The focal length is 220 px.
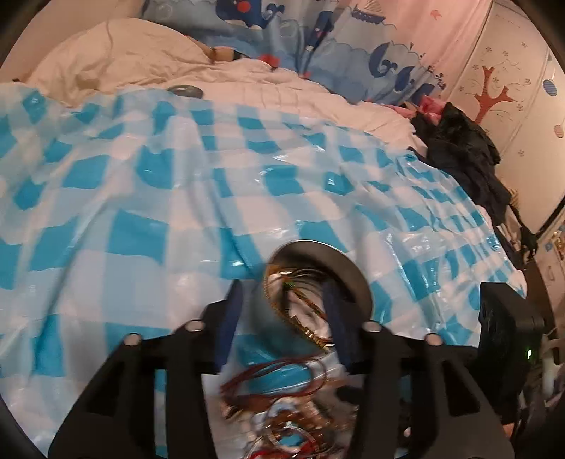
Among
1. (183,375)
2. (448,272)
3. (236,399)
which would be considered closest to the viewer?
(183,375)

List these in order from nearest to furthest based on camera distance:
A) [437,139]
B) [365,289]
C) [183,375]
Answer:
[183,375] < [365,289] < [437,139]

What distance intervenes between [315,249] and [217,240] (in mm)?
95

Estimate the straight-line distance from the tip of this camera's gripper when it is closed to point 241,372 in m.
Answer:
0.08

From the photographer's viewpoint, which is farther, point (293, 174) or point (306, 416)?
point (293, 174)

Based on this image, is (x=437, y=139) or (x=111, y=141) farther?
(x=437, y=139)

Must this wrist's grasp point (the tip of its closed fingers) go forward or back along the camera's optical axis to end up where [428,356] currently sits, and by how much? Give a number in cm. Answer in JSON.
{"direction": "back", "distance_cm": 7.1}

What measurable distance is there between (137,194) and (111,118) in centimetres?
24.4

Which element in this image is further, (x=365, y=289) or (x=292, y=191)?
(x=292, y=191)

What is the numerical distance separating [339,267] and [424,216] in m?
0.24

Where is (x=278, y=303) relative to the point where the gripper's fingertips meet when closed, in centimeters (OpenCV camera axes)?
(-0.1, 3.2, 6.0)

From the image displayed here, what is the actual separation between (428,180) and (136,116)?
31.82 inches

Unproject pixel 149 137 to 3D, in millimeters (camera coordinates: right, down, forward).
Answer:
(-181, -129, 243)

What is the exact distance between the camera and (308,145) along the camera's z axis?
37.2 cm

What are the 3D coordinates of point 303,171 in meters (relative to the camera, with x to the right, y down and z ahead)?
(0.037, -0.095, 0.340)

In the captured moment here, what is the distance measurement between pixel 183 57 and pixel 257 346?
87.1cm

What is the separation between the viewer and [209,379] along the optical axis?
0.13 m

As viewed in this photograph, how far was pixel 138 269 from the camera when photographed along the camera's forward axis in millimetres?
140

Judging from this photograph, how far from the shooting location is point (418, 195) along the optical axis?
1.248ft

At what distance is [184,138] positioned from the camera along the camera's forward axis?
24.5cm

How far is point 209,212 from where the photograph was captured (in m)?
0.22

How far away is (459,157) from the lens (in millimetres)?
633

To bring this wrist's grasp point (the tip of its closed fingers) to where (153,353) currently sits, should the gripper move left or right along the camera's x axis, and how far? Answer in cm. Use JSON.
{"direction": "left", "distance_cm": 4.7}

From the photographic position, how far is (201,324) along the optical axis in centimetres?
8.1

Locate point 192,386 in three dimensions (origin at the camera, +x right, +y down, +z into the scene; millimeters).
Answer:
(-26, 47, 49)

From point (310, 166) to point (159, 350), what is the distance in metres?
0.34

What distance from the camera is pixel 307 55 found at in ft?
2.37
